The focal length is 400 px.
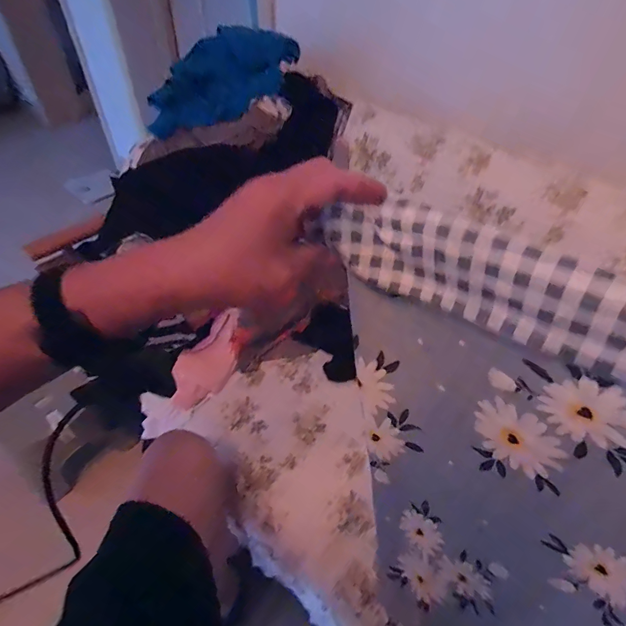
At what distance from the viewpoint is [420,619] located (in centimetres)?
50.2

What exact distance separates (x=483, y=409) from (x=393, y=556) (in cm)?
28.6

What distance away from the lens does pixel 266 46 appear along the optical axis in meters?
0.890

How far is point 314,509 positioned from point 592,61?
935 millimetres

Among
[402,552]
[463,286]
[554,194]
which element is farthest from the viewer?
[554,194]

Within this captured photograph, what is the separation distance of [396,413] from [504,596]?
9.20 inches

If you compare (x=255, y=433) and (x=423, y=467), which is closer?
(x=423, y=467)

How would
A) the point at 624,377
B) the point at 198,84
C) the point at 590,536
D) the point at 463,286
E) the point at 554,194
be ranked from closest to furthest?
the point at 624,377 → the point at 463,286 → the point at 590,536 → the point at 554,194 → the point at 198,84

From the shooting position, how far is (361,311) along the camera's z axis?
37.1 centimetres

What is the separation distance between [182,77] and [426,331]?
77.8cm

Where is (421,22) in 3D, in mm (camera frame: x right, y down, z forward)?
(232, -619, 862)

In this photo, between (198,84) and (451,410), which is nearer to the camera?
(451,410)

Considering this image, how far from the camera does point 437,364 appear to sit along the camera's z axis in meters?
0.358

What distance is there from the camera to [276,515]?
2.313ft

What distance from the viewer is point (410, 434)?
405 millimetres

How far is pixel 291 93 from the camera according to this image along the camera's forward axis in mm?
936

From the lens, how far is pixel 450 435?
1.231 feet

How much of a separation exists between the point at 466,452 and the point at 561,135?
661mm

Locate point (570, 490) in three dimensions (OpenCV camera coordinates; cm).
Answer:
(20.4, 14.1, 30.6)

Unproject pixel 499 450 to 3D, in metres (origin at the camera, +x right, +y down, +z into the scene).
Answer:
(0.162, 0.120, 0.339)

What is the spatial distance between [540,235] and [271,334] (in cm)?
58.5

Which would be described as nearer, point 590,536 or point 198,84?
point 590,536

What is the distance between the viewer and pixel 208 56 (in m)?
0.824
